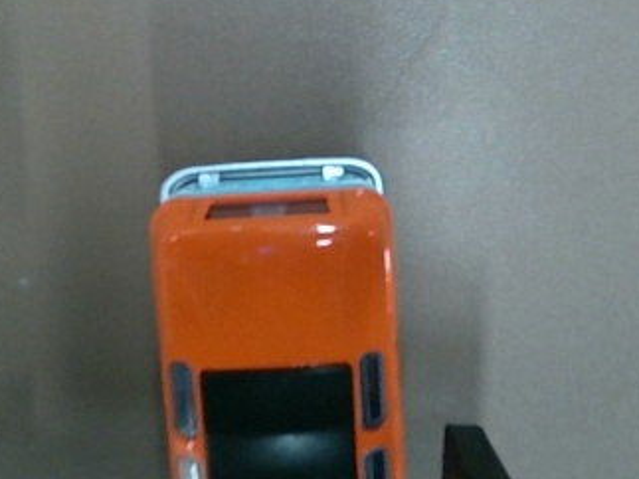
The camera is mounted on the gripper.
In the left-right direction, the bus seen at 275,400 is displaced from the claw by 1cm right.
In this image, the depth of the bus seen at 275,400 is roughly 15cm.
